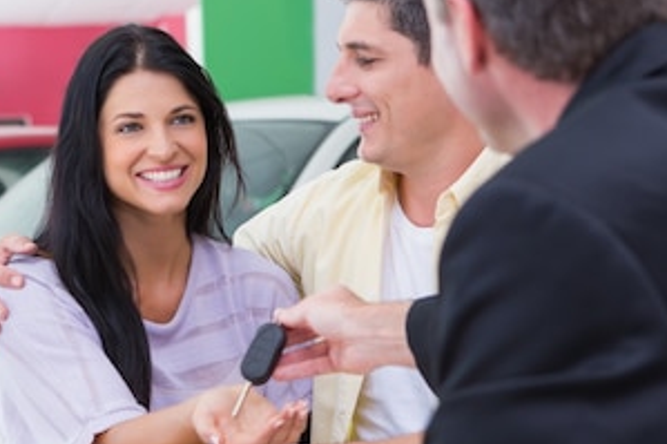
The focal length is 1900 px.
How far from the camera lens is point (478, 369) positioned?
58.3 inches

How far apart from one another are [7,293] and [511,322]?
4.69 feet

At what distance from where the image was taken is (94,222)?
9.37 feet

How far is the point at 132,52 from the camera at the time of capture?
9.68 ft

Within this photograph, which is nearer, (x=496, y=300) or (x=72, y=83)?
(x=496, y=300)

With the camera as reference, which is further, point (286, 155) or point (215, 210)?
point (286, 155)

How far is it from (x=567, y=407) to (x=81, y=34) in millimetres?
17725

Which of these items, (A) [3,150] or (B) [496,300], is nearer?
(B) [496,300]

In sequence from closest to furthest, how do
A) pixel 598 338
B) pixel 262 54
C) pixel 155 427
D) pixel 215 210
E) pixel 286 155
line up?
pixel 598 338, pixel 155 427, pixel 215 210, pixel 286 155, pixel 262 54

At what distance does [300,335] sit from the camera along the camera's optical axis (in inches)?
104

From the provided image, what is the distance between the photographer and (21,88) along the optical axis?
1867cm

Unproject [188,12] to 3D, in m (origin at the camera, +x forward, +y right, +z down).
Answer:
(17.78, -1.35, -1.95)

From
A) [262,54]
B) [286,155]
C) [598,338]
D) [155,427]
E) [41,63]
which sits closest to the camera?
[598,338]

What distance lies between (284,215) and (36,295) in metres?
0.57

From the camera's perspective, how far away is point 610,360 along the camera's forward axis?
1442 millimetres

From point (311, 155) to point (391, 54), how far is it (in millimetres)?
2395

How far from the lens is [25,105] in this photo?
61.9ft

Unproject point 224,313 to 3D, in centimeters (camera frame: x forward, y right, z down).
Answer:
(292, -17, 14)

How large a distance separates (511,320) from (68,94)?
161 centimetres

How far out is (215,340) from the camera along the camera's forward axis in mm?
2894

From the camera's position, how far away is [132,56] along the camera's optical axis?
295cm

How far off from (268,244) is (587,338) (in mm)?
1787

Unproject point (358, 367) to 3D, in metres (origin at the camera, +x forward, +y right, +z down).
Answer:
(2.55, 0.03, 0.20)
